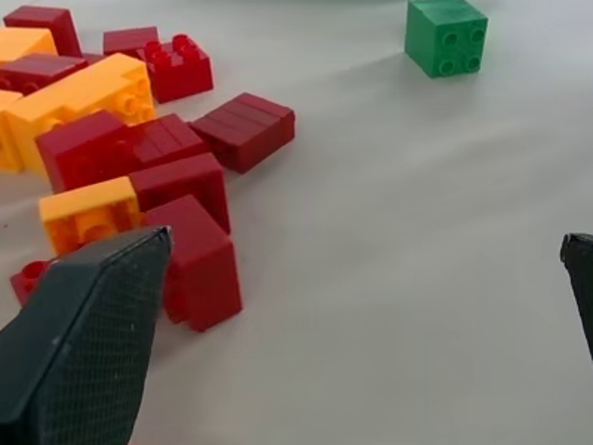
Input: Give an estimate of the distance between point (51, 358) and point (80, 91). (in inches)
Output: 8.9
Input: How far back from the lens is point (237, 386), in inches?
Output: 6.8
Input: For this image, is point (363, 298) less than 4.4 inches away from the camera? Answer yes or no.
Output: No.
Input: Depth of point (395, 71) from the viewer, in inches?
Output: 13.3
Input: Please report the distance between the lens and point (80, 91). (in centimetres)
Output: 26.4
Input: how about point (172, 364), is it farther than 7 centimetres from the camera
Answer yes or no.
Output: Yes.
